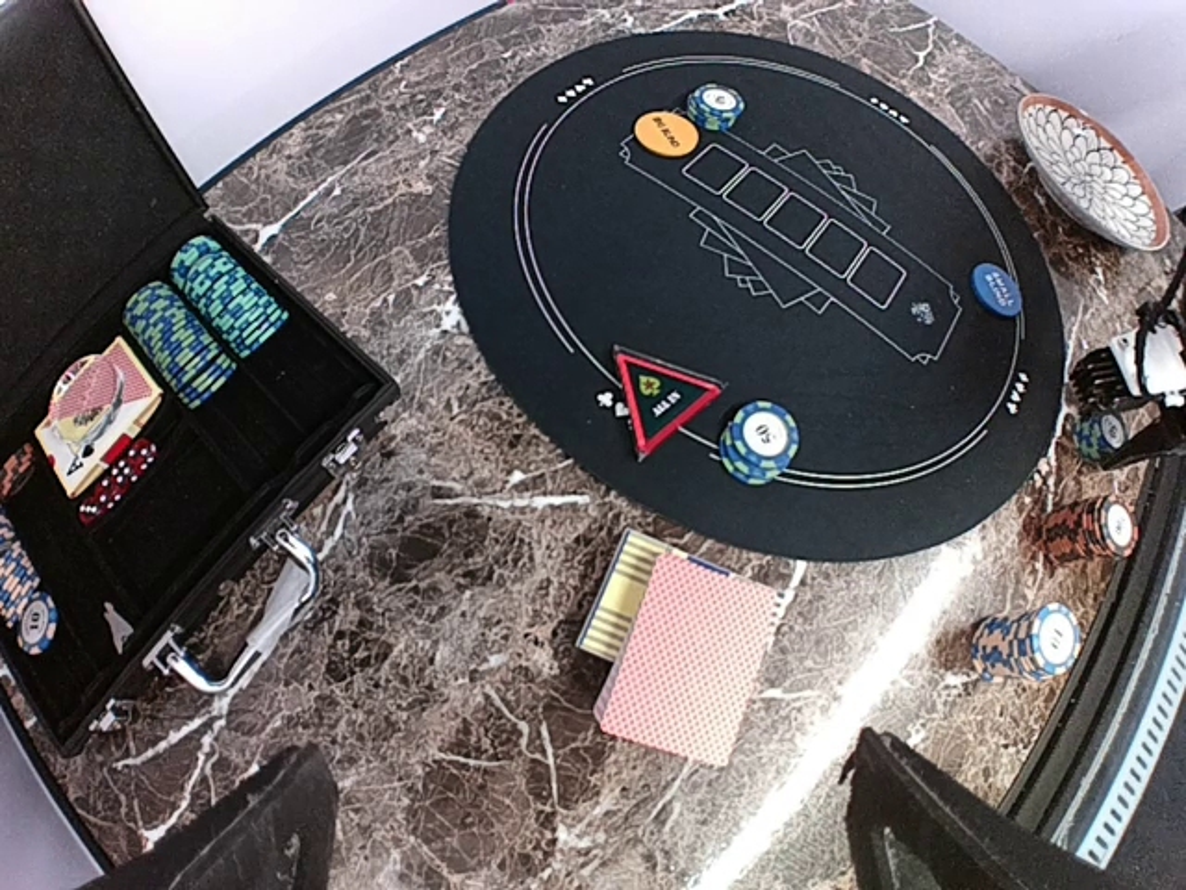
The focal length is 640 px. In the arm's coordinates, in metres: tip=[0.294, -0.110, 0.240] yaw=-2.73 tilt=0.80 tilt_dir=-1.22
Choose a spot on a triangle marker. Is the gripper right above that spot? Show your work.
Triangle marker: pixel (664, 394)
Spot straight below the gripper: (562, 720)
Offset right in the picture ~ 0.058 m
Offset up in the picture ~ 0.179 m
Picture right, in the arm's axes = (cos(yaw), sin(yaw)) = (cos(-2.73), sin(-2.73)) = (-0.916, -0.400)
Picture up, in the arm's axes = (-sin(yaw), cos(yaw)) = (0.400, -0.916)
Move = offset right * picture right + offset up * picture up = 0.058 * (-0.916, -0.400) + 0.179 * (0.400, -0.916) = (0.018, -0.187) m
New position = tip + move = (0.294, -0.110) + (0.018, -0.187) = (0.312, -0.297) m
Distance to move = sqrt(0.018**2 + (-0.187)**2) = 0.188 m
Lined up (within 0.02 m)? 0.188 >= 0.02, so no
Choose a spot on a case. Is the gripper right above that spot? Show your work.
Case: pixel (100, 204)
Spot straight below the gripper: (562, 720)
Offset right in the picture ~ -0.299 m
Offset up in the picture ~ 0.277 m
Picture right, in the arm's axes = (cos(yaw), sin(yaw)) = (cos(-2.73), sin(-2.73)) = (-0.916, -0.400)
Picture up, in the arm's axes = (-sin(yaw), cos(yaw)) = (0.400, -0.916)
Move = offset right * picture right + offset up * picture up = -0.299 * (-0.916, -0.400) + 0.277 * (0.400, -0.916) = (0.385, -0.134) m
New position = tip + move = (0.294, -0.110) + (0.385, -0.134) = (0.679, -0.244) m
Distance to move = sqrt(0.385**2 + (-0.134)**2) = 0.408 m
Lined up (within 0.02 m)? 0.408 >= 0.02, so no
